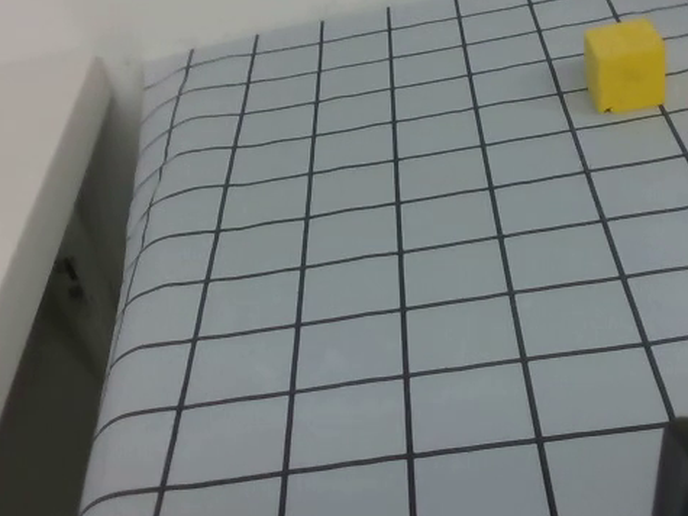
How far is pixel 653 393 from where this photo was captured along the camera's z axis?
31.9 cm

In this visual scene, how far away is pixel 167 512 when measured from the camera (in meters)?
0.324

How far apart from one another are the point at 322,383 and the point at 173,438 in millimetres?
62

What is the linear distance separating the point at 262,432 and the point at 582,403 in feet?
0.399

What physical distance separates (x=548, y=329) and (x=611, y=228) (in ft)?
0.224

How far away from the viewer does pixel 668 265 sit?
36.6cm

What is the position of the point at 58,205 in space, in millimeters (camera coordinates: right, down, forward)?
(-161, -30, 510)

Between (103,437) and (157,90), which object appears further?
(157,90)

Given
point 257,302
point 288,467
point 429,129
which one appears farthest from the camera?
point 429,129

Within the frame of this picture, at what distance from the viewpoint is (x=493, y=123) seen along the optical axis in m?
0.472

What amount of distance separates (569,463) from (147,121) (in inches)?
14.24

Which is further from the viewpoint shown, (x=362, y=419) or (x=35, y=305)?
(x=35, y=305)

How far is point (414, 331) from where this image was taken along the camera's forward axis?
366mm

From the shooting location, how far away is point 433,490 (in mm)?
307

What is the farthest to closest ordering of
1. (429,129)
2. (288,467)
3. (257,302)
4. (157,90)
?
(157,90)
(429,129)
(257,302)
(288,467)

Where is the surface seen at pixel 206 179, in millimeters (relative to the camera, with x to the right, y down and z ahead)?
(-75, -43, 488)

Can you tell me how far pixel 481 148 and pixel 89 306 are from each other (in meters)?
0.341

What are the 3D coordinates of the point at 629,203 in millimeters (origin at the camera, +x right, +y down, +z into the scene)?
(131, -25, 400)

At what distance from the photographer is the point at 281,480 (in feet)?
1.061

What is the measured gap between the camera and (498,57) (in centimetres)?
52.6

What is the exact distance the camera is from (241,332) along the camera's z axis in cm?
38.7

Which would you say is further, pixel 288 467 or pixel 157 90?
pixel 157 90

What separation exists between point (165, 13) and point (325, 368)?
1.125 ft
